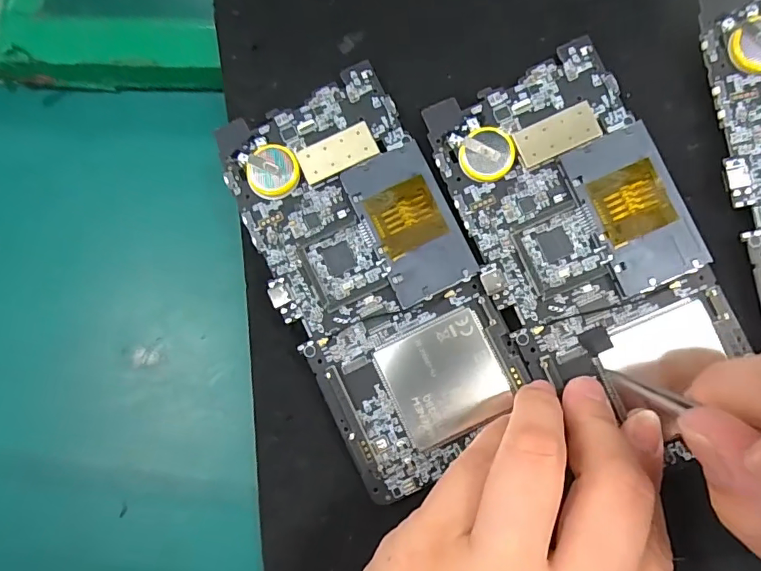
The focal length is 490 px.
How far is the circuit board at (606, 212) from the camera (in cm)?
17.8
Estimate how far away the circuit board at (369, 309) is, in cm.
18.3
